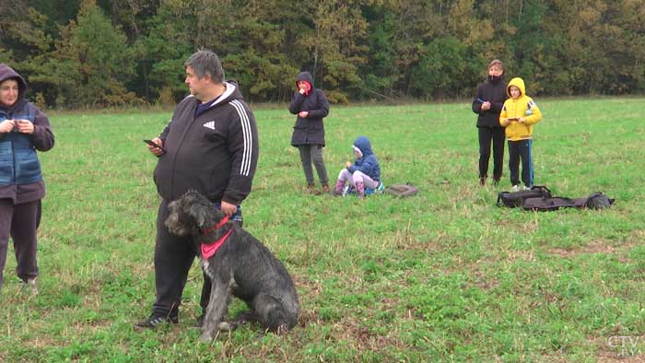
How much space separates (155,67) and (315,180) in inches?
1403

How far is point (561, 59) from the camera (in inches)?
2443

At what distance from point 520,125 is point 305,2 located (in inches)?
1655

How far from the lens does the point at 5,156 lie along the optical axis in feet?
18.3

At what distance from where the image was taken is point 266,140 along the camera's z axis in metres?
19.5

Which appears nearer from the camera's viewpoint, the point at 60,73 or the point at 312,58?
the point at 60,73

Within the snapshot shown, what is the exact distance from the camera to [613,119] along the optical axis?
83.1ft

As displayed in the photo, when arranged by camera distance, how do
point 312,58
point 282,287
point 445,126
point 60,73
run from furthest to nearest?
point 312,58, point 60,73, point 445,126, point 282,287

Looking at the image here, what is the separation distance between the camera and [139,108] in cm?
4038

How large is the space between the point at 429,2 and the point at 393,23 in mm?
4877

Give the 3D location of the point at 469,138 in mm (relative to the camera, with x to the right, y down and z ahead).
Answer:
(4815, -1404, 19719)

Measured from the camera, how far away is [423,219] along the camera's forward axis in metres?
8.89

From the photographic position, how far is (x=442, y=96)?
55844mm

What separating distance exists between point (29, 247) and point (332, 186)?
258 inches

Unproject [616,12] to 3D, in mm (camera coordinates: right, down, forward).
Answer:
(30863, -17726, 63094)

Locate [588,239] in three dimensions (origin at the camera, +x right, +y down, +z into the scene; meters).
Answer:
(3.39, 0.73, 7.67)

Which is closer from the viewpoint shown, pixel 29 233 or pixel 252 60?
pixel 29 233

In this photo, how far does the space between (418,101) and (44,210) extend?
147 ft

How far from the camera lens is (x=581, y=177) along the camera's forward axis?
1192 centimetres

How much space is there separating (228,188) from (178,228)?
1.67ft

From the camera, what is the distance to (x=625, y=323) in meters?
5.03

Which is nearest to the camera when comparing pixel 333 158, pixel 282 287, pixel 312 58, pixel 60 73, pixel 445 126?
pixel 282 287

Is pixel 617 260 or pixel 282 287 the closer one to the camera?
pixel 282 287
